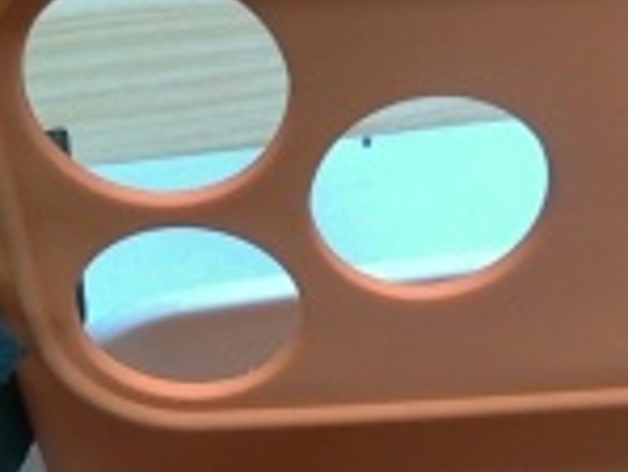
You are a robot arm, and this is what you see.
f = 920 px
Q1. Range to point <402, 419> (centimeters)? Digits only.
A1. 8.3

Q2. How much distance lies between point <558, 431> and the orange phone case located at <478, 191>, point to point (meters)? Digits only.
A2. 0.150

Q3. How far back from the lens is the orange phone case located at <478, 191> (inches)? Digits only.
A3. 9.1

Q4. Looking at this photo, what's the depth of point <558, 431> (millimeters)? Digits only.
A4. 85

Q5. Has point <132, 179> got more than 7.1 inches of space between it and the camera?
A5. Yes.

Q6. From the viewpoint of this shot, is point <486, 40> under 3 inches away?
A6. Yes.

